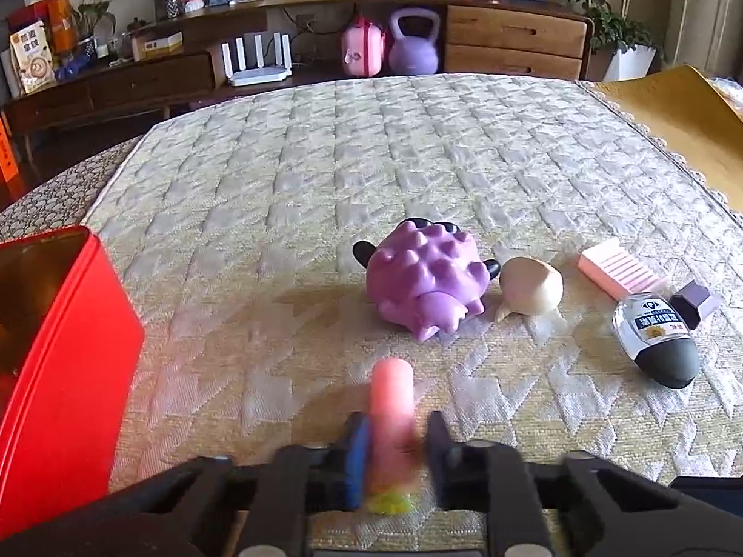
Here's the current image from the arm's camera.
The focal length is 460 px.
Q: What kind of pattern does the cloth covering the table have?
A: It has a repeating, woven houndstooth-like pattern in pale tones.
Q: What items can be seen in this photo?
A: Purple bumpy toy, small cream object, pink cylinder, pink ridged item, clear bottle with dark cap, red box, kettlebell, router, wooden drawers, plants
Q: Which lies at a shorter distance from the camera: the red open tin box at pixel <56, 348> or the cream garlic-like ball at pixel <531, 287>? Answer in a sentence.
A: In the comparison between the red open tin box at pixel <56, 348> and the cream garlic-like ball at pixel <531, 287>, the closer to the camera is the red open tin box.
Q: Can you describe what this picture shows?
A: A gripper holds a pink cylinder over a cloth-covered table with a few small objects and a red box on it, with wooden furniture in the background.
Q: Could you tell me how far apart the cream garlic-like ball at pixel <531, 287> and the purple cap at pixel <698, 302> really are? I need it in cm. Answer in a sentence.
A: The Euclidean distance from the cream garlic-like ball at pixel <531, 287> to the purple cap at pixel <698, 302> measures 9.7 cm.
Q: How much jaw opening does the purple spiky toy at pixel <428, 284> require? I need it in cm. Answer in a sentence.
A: A gripper closing on the purple spiky toy at pixel <428, 284> needs an opening of about 4.9 cm.
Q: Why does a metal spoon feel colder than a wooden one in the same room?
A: Metal conducts heat away from your hand faster than wood does.
